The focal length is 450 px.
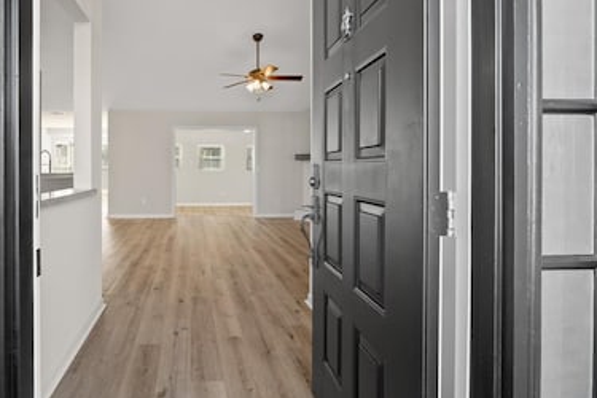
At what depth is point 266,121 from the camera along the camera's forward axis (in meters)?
9.91

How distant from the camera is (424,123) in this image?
1.14m

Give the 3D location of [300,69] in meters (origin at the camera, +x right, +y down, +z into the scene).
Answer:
(-0.01, -2.18, 7.54)

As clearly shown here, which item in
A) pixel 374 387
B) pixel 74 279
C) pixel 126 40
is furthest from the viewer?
pixel 126 40

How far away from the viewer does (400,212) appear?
49.2 inches

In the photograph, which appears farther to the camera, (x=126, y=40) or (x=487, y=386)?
(x=126, y=40)

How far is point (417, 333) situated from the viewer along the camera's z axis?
118cm

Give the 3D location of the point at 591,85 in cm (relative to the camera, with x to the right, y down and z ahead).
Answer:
(57, -23, 101)

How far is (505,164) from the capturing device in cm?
96

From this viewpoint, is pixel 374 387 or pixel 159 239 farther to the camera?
pixel 159 239

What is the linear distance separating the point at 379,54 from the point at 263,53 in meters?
5.99

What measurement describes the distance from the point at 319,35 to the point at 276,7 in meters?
4.39

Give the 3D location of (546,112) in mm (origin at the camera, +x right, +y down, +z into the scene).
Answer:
(478, -176, 988)

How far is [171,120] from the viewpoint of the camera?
9348 mm

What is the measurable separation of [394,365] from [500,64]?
0.81 meters

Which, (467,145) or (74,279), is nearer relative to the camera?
(467,145)

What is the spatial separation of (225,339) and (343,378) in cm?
138

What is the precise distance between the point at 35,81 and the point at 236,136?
41.2ft

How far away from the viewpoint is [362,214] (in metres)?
1.53

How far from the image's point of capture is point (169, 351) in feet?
8.96

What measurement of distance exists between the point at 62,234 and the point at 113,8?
14.5 ft

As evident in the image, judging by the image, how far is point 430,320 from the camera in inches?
45.7

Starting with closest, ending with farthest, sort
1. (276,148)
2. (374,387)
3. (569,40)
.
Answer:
(569,40), (374,387), (276,148)
